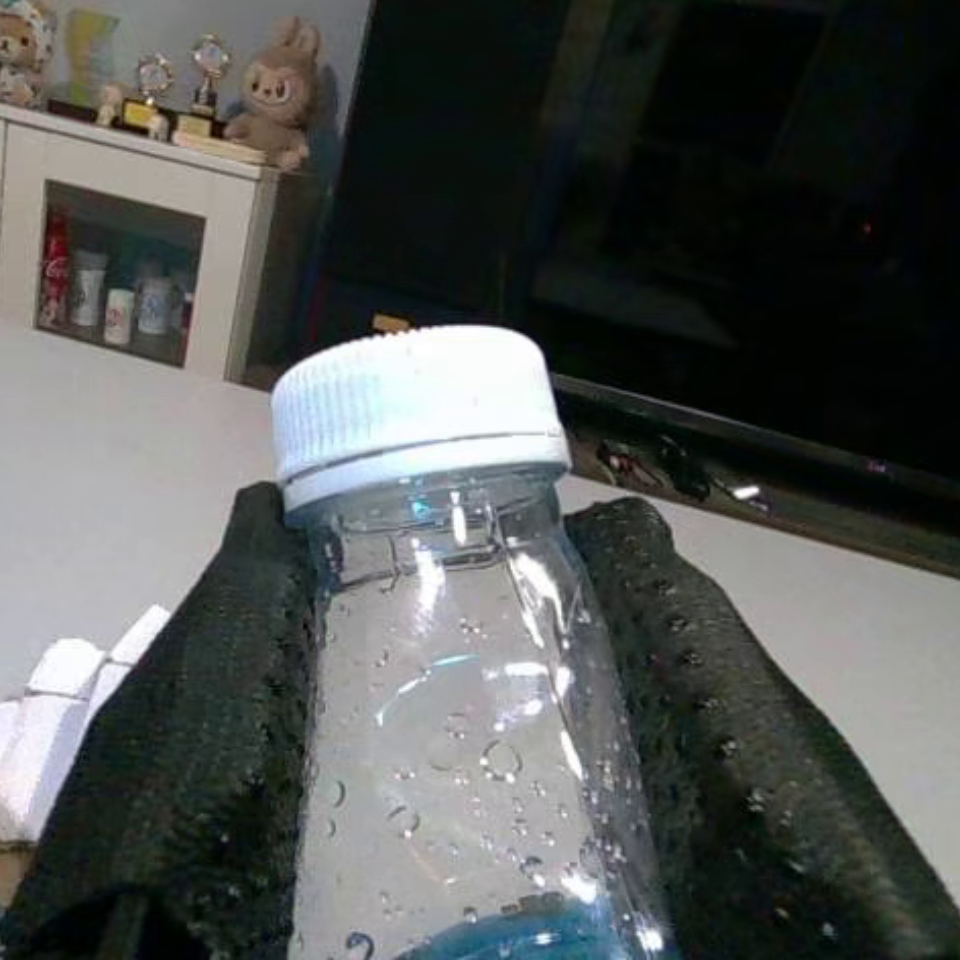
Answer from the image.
1. Let's figure out how wide the white cap located at x=403, y=405 is. Tell me briefly.
Just about 1.4 cm.
2. Give me the depth of the bottle located at x=474, y=826. Tell me briefly.
About 7.5 cm.
3. The white cap located at x=403, y=405 — depth? Tell me briefly.
Close to 8.1 cm.
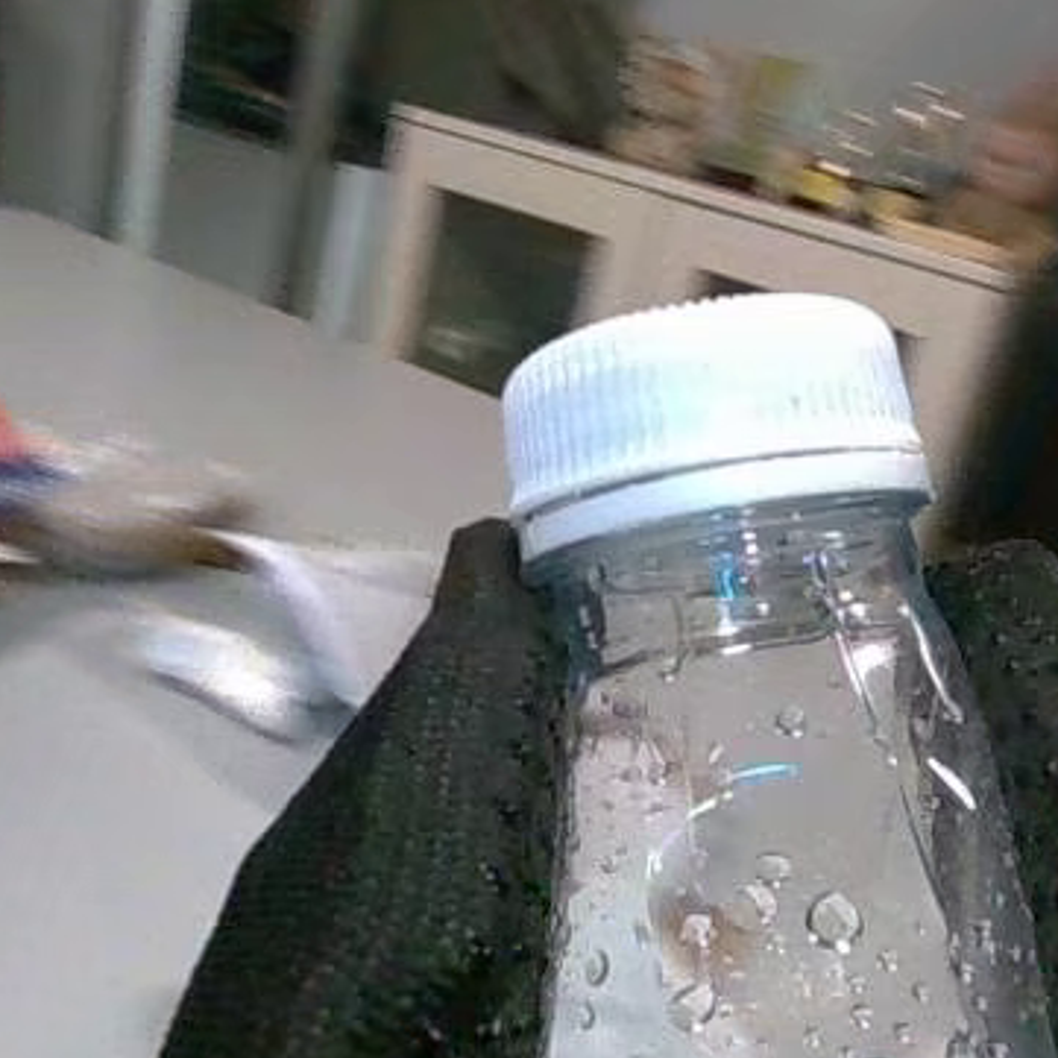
4. Give me the depth of the white cap located at x=716, y=402. Tell me briefly.
About 8.1 cm.
5. The bottle located at x=795, y=1009 — depth? Tell me briefly.
Close to 7.6 cm.
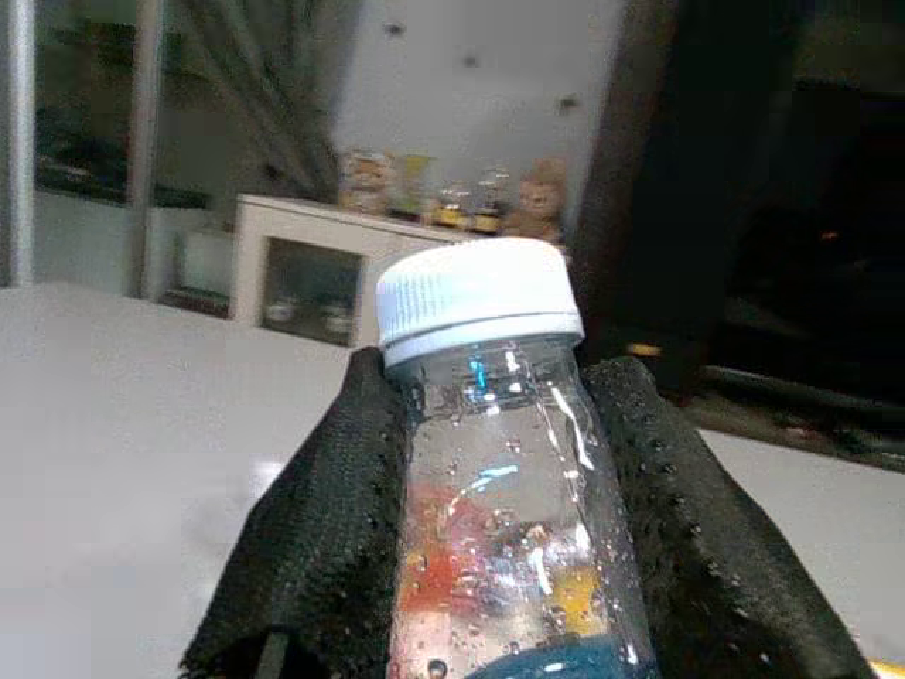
6. Give me the depth of the white cap located at x=495, y=289. Tell me briefly.
About 8.3 cm.
